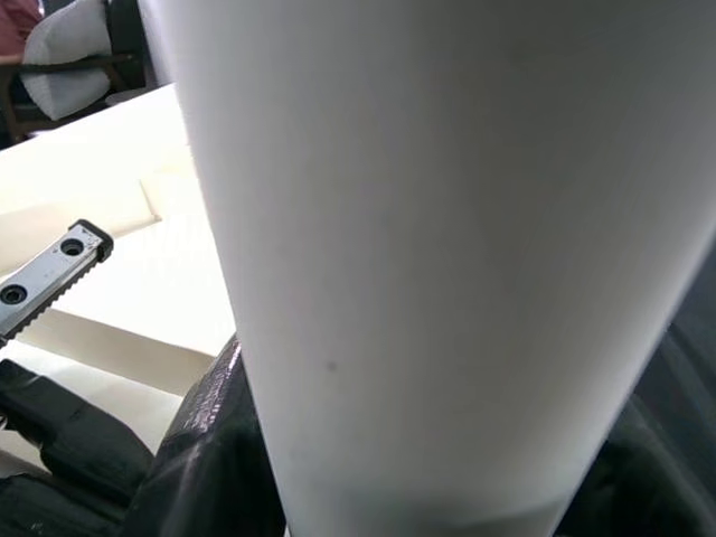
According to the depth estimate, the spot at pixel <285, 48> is 0.04 m from the camera.
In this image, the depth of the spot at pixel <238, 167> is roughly 0.04 m.
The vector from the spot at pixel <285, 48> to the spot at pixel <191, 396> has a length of 0.05 m.
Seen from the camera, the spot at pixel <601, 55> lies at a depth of 0.04 m.
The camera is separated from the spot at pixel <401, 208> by 0.04 m.
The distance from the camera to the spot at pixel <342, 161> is 0.04 m.
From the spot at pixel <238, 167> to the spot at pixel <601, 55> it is 0.03 m.
